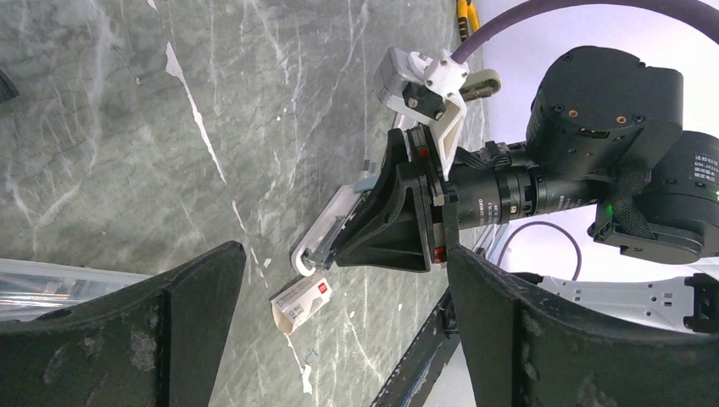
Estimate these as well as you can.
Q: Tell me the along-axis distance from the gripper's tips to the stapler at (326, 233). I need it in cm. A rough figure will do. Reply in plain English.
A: Along the tool axis, the stapler at (326, 233) sits beyond the tool tip by 12 cm.
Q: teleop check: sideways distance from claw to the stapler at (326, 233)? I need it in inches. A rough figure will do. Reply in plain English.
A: The TCP must translate sideways to align with the stapler at (326, 233), by 1 in left.
